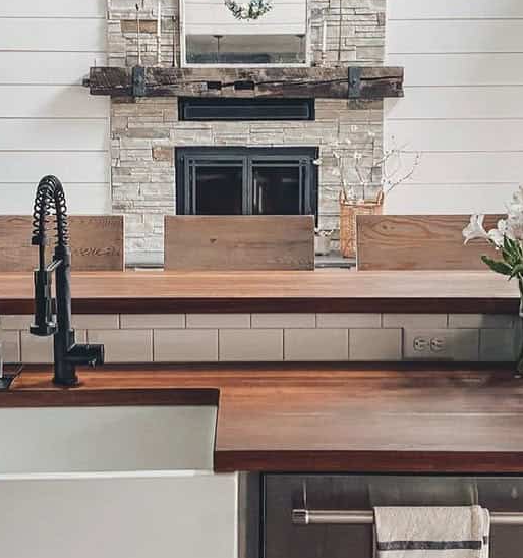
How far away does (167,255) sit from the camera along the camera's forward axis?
8.94ft

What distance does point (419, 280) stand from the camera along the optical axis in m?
2.12

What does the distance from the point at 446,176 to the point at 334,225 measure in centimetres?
86

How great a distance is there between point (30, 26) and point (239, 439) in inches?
200

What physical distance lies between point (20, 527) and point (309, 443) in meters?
0.47

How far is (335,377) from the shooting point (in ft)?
6.03

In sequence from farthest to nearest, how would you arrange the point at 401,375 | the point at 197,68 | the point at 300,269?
the point at 197,68
the point at 300,269
the point at 401,375

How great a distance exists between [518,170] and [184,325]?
15.5 feet

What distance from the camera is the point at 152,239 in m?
6.05

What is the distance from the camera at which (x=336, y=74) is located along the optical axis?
5858 mm

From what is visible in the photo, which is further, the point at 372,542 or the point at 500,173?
the point at 500,173

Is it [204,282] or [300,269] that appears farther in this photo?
[300,269]

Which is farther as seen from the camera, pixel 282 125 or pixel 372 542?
pixel 282 125

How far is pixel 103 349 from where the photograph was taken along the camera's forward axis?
1813mm

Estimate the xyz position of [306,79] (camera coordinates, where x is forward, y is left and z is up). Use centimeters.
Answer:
(586, -30, 133)

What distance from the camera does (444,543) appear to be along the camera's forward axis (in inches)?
55.0

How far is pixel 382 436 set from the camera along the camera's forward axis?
1.48 meters

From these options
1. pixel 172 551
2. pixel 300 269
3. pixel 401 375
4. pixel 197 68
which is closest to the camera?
pixel 172 551

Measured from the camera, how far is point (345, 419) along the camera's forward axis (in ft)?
5.16

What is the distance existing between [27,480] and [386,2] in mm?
5211

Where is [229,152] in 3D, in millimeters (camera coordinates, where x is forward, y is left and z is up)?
(6037, 220, 872)

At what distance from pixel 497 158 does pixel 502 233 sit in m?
4.54

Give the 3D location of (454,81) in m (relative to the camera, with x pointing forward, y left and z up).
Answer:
(6.06, -1.33, 1.36)
